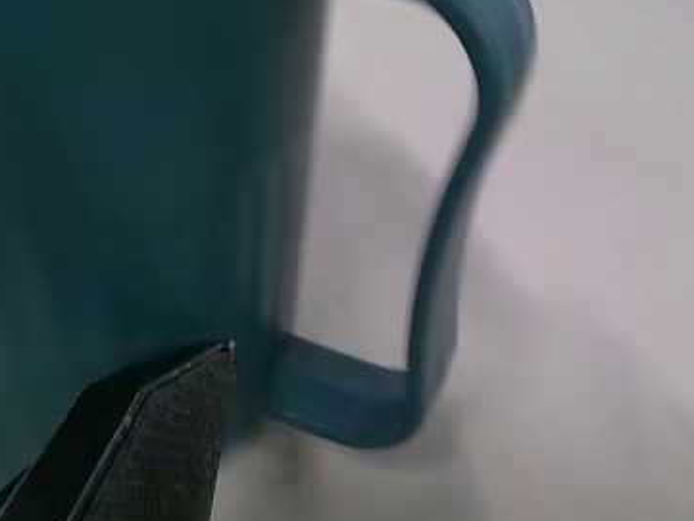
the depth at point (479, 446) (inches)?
About 5.6 in.
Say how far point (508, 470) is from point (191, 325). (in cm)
About 7.0 cm.
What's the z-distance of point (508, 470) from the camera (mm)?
About 139 mm.
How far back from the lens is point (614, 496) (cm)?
About 13.6 cm.
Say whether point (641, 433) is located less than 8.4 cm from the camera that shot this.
No.
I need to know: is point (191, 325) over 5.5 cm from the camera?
Yes.
